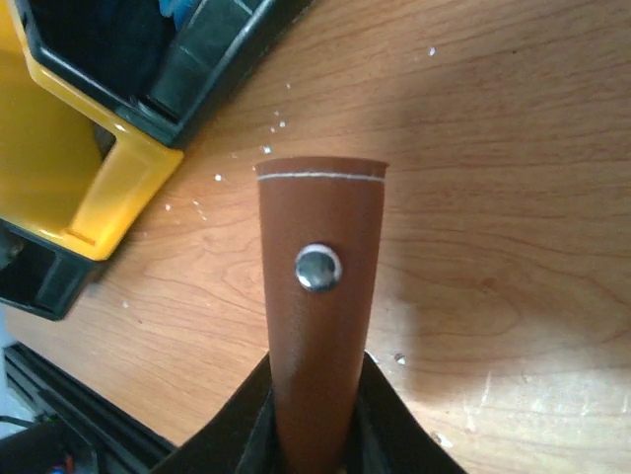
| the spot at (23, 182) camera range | 0.239 m |
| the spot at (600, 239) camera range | 0.107 m |
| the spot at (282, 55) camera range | 0.176 m |
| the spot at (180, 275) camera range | 0.249 m |
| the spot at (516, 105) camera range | 0.117 m |
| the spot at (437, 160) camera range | 0.135 m |
